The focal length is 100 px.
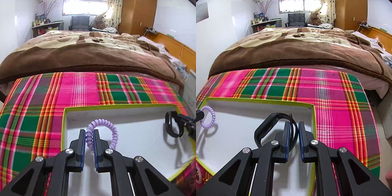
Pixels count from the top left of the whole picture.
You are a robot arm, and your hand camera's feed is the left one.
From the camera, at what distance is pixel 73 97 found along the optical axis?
212mm

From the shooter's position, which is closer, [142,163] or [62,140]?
[142,163]

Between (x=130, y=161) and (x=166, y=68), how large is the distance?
912 mm

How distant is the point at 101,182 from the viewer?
99 millimetres

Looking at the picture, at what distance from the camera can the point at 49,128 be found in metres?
0.150

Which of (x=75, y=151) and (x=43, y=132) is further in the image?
(x=43, y=132)

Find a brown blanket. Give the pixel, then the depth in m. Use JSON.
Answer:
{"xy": [82, 59], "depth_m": 0.539}

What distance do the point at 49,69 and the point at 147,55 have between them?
2.918 feet

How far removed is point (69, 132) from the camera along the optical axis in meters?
0.151

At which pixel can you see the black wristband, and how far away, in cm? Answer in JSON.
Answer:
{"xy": [168, 123], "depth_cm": 15.9}

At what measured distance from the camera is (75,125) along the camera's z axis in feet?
0.528

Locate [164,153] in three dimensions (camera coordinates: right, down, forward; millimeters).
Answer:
(139, 105, 138)

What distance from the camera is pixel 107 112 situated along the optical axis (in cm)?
17.0

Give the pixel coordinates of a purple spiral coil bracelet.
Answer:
[107, 122]

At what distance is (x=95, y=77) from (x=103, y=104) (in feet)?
0.335

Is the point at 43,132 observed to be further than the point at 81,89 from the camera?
No

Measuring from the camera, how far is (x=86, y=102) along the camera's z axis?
0.680 ft

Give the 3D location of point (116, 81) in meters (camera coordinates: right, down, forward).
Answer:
(0.054, -0.048, 0.276)

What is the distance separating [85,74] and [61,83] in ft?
0.250

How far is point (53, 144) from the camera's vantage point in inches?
5.18
